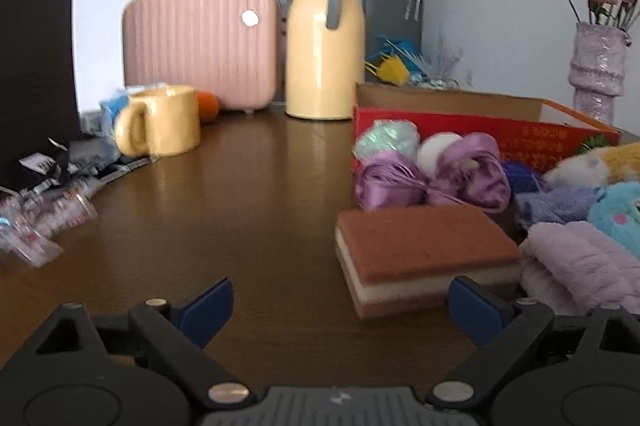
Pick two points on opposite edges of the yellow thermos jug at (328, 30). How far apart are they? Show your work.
True size ≈ 13.6 cm
Edges: (285, 29), (365, 31)
Size in pixels = √((365 - 285)² + (31 - 29)²) = 80 px
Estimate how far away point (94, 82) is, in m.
2.56
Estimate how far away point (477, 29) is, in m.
1.90
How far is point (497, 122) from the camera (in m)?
0.38
